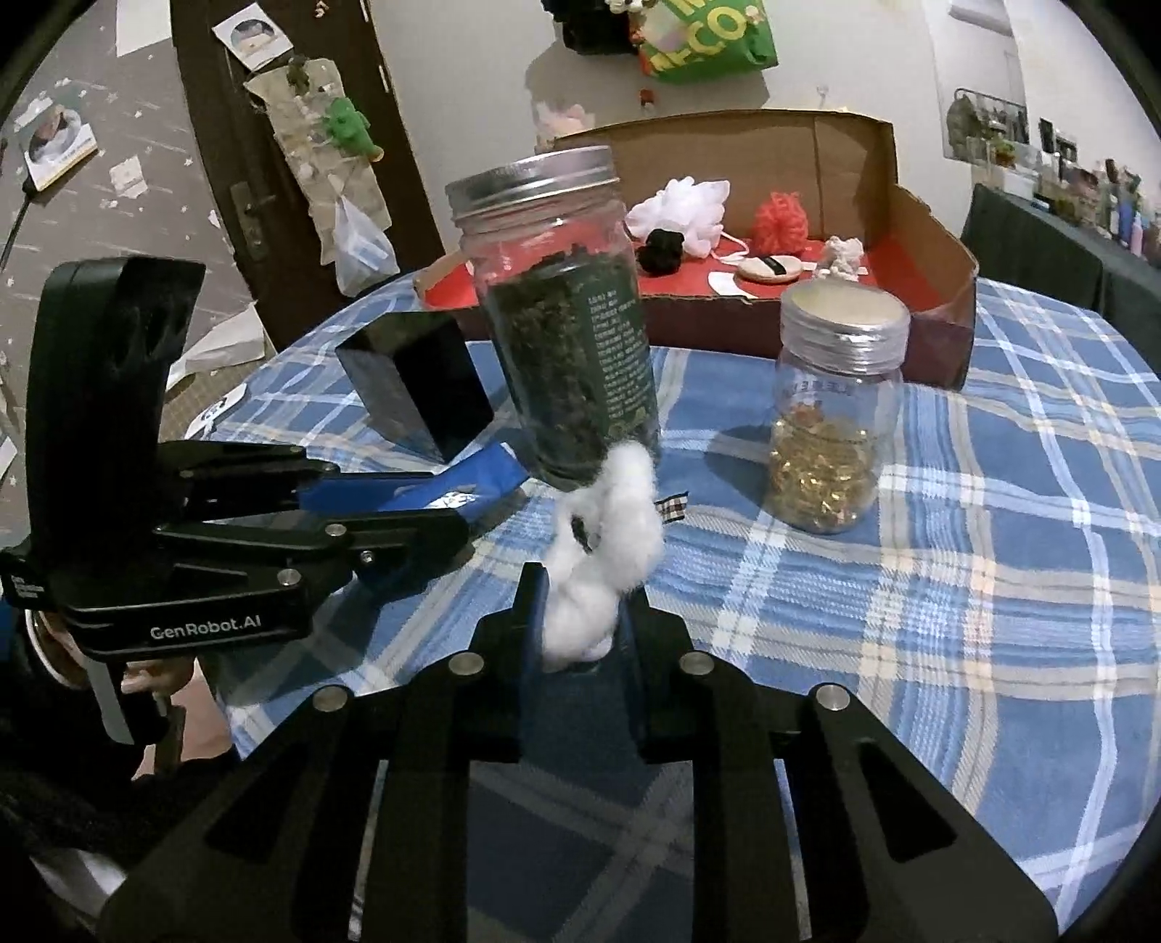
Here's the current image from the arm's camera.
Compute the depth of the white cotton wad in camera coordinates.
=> From the look of it, the white cotton wad is 11.3 cm from the camera.
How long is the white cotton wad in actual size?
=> The real-world length of the white cotton wad comes to approximately 5.7 cm.
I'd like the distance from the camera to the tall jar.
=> In camera coordinates, the tall jar has a depth of 13.6 cm.
